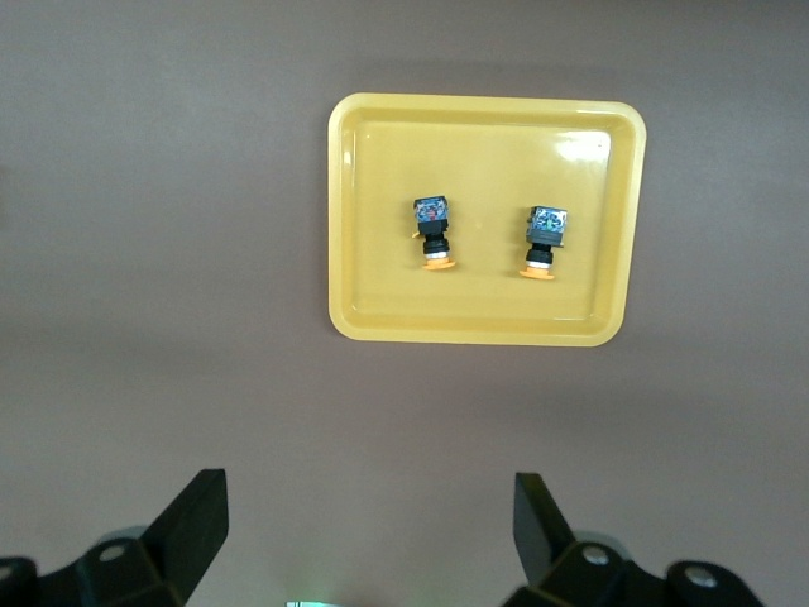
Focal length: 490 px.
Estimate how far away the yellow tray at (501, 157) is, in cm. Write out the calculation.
Real size ≈ 33.1 cm
Opposite edges: (329, 215), (634, 225)
Apparent size = √((634 − 329)² + (225 − 215)²) = 305 px
Distance = focal length × real size ÷ apparent size = 490 × 33.1 ÷ 305 = 53.2 cm
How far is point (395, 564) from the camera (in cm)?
64.6
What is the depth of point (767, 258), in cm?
56.0
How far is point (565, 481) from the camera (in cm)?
61.9
